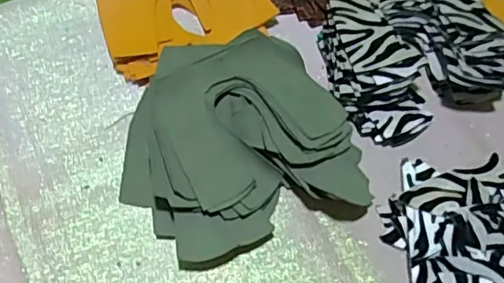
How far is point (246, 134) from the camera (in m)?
0.503
